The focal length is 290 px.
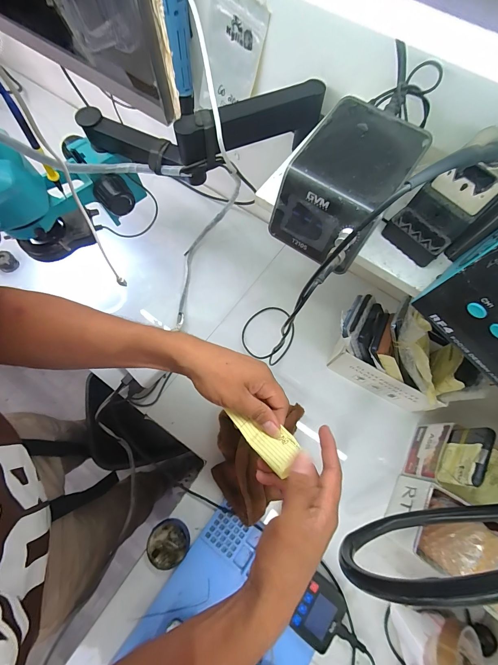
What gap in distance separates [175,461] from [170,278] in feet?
2.60

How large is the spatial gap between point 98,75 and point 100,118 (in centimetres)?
30.9

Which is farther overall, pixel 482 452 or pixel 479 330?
pixel 482 452

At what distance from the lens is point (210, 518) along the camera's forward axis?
454mm

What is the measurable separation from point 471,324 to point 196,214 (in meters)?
0.64

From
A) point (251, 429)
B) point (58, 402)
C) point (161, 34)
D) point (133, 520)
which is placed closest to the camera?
point (161, 34)

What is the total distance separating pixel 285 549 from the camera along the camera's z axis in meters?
0.24

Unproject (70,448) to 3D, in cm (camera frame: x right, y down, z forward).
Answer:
(-39.1, 25.3, 62.5)

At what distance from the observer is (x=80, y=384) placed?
1288mm

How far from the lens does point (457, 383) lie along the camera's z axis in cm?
39.2

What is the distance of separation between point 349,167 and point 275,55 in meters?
0.29

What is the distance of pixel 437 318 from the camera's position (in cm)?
26.2

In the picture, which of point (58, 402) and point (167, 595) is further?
point (58, 402)

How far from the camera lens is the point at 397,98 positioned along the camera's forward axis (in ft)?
0.94

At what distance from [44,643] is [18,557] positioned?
0.970ft

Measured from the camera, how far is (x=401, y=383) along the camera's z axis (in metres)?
0.45

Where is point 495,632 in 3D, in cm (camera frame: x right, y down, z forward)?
(35.2, 42.7, 40.8)

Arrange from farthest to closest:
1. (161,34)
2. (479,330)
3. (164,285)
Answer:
(164,285) > (479,330) > (161,34)

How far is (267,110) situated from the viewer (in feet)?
1.13

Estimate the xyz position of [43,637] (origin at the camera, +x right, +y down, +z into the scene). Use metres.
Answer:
(-0.298, 0.442, 0.415)

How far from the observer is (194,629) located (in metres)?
0.26

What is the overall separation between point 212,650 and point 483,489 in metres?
0.41

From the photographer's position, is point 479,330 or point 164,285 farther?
point 164,285
